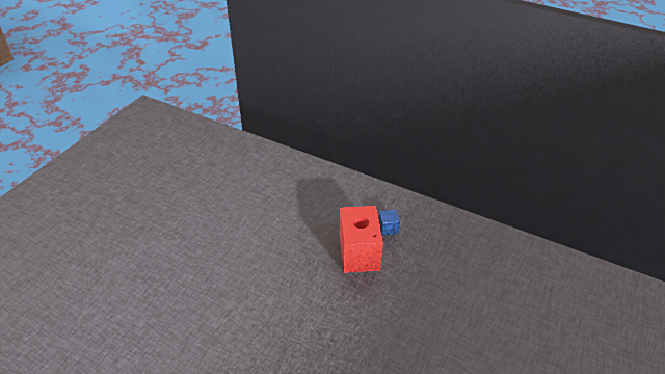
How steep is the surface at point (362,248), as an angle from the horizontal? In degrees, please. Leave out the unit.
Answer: 88
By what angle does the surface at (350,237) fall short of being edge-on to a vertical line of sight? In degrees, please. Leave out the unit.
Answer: 90
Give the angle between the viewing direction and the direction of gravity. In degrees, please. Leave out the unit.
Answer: 47
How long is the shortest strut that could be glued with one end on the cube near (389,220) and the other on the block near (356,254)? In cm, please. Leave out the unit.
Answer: 1.2
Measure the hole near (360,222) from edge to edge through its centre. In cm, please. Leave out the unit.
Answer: 2.6
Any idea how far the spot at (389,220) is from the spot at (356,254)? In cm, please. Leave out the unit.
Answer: 10.1
